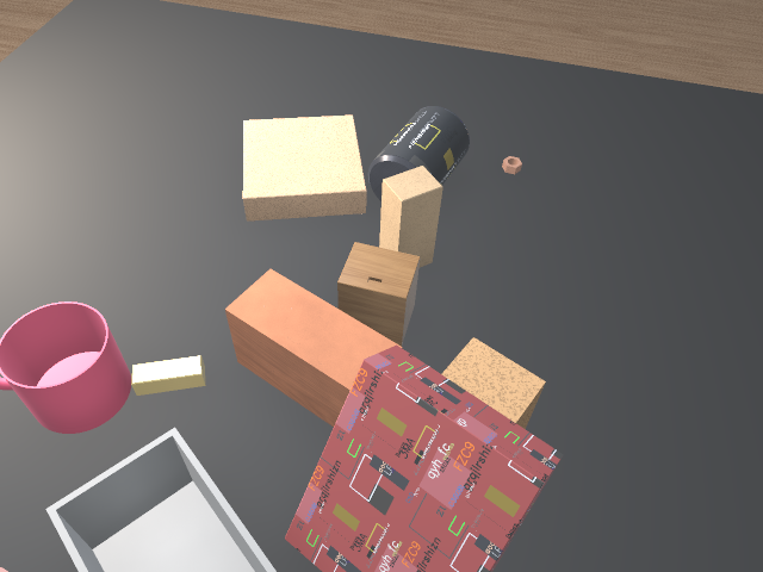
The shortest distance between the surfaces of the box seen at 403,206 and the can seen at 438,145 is 2.8cm.
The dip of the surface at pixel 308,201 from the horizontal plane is 90°.
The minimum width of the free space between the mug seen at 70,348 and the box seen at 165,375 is 0.5cm.
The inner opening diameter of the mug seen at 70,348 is 7.8cm.
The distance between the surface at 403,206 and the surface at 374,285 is 7.9cm.
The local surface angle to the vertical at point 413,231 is 0°.
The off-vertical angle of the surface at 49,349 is 0°.
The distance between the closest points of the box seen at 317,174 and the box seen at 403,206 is 6.1cm.
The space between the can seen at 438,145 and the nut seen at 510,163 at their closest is 5.0cm.
